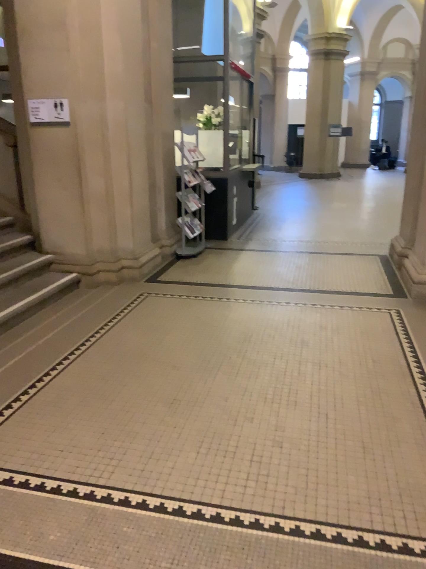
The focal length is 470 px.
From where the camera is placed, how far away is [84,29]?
171 inches

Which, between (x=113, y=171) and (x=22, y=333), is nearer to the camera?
(x=22, y=333)

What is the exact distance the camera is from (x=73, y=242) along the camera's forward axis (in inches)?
192

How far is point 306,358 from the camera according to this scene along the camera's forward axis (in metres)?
3.29

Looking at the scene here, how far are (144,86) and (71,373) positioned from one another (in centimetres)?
318

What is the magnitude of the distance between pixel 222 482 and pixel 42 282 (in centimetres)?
301

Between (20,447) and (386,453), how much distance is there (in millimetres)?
1807

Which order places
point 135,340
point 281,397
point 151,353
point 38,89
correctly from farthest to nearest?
point 38,89 → point 135,340 → point 151,353 → point 281,397

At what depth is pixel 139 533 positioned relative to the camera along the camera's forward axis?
1830 mm

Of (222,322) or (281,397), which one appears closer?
(281,397)

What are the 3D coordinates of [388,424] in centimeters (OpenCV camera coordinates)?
(94, 78, 251)

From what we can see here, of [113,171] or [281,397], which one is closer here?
[281,397]

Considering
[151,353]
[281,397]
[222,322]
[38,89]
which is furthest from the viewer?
[38,89]

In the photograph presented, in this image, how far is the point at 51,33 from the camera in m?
4.33

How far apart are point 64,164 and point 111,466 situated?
3.33 m

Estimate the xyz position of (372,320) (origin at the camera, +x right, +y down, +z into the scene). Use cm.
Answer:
(134, 35, 394)

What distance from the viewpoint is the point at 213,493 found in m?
2.04

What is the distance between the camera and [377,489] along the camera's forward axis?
6.74ft

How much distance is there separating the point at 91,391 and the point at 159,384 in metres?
0.42

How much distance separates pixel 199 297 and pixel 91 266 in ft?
4.09

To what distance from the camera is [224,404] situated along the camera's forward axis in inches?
107

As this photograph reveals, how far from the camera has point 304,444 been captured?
236 centimetres

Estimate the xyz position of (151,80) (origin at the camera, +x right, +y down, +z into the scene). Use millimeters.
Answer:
(-644, -2080, 4949)
